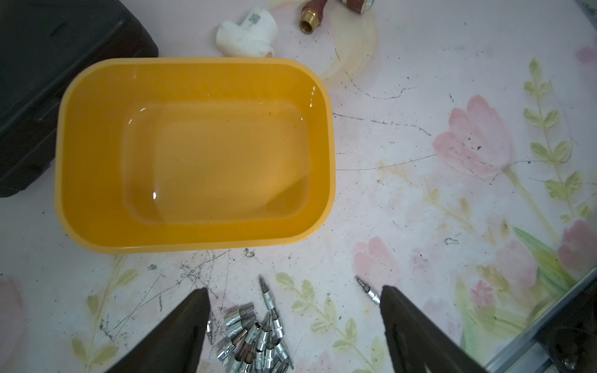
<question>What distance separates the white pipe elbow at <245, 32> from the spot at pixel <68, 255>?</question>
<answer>307 mm</answer>
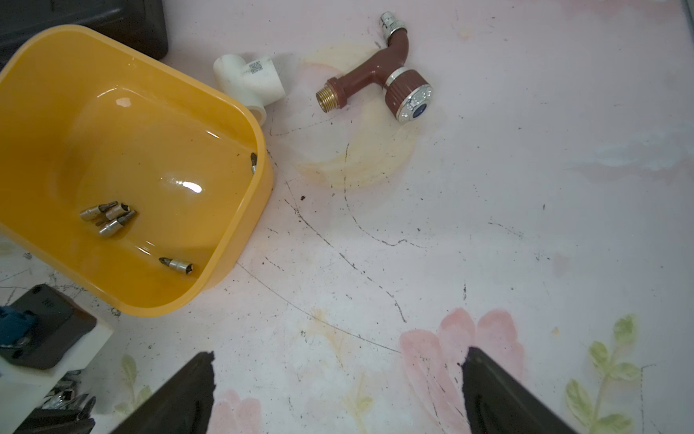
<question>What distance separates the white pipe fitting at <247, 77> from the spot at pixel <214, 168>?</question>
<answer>87 mm</answer>
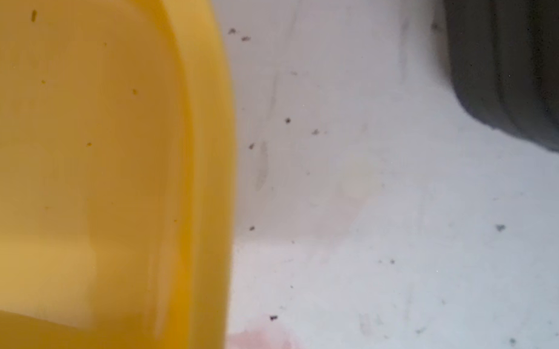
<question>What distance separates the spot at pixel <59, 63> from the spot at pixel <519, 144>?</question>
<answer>133 mm</answer>
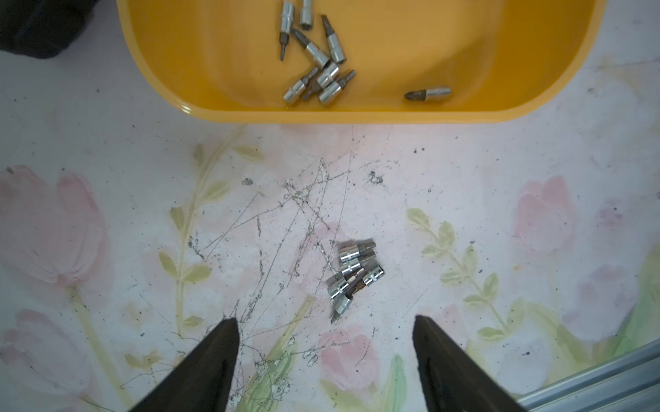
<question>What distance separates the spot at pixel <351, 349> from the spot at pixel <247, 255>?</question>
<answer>137 mm</answer>
